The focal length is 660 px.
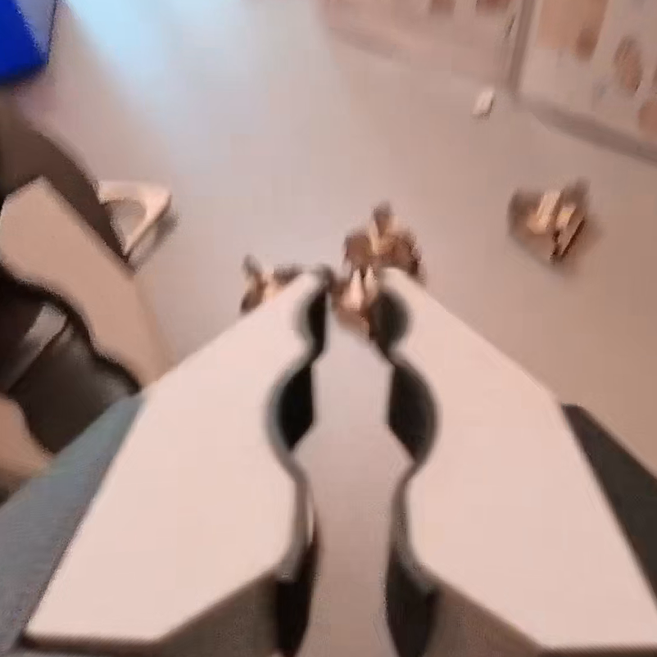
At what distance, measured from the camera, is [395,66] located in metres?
0.38

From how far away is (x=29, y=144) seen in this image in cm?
21.2

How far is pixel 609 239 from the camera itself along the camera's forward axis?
253mm

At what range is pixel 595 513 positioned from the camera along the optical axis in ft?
0.25

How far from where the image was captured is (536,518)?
7.6 centimetres
